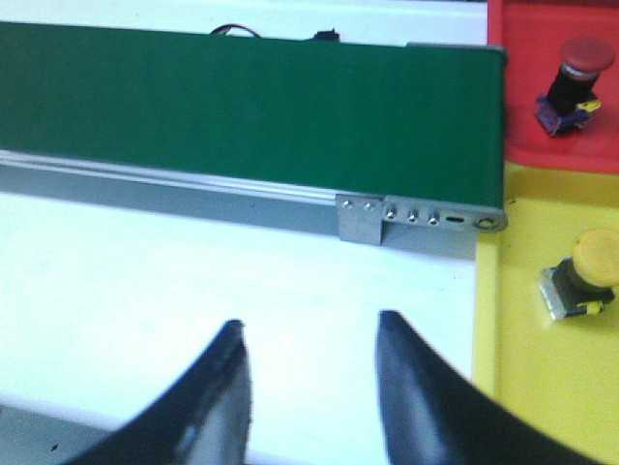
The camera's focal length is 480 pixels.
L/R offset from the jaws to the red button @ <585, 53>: Right: 20.3 centimetres.
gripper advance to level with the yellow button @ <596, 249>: 16.3 centimetres.
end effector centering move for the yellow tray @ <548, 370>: Right: 15.9 centimetres / down: 13.6 centimetres.
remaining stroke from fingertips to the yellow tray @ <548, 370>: 17.1 centimetres.
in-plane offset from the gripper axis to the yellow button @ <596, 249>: Right: 16.7 centimetres / down: 4.4 centimetres.
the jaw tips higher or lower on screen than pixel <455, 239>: Lower.
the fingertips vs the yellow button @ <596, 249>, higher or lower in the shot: Lower.
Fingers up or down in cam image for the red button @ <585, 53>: Up.
